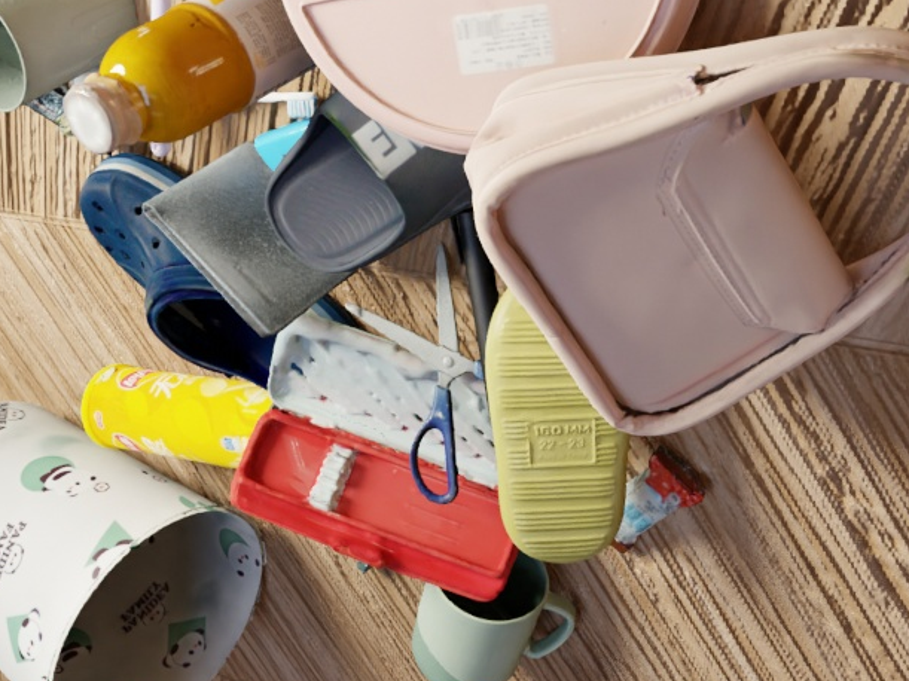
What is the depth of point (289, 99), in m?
0.91
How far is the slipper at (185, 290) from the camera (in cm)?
97.8
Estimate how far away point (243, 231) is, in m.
0.90
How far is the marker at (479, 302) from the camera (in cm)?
85.0
